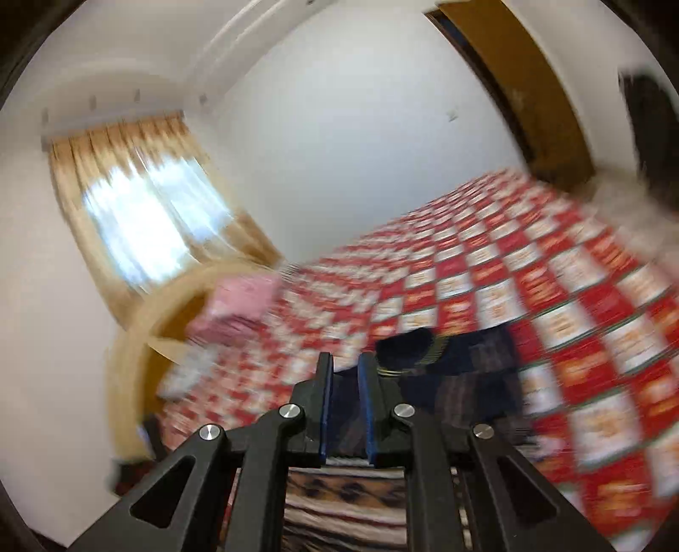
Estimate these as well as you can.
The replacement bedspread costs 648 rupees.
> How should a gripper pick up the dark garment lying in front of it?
Pinch a raised fold of the fabric gently and lift it slowly so it doesn't drag the cover underneath.
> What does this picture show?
A tilted, slightly blurry view of a bedroom shows a bed with a patterned cover, dark clothing lying on it, a curtained window, and a black gripper in the foreground.
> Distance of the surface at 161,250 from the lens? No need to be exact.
1.4 meters
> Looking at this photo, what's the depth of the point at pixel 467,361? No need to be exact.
0.4 meters
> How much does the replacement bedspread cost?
The replacement bedspread costs 648 rupees.
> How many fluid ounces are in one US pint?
There are 16 US fluid ounces in one US pint.
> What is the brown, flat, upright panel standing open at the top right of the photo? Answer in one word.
Door
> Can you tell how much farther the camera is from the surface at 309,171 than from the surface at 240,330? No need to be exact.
0.8 meters
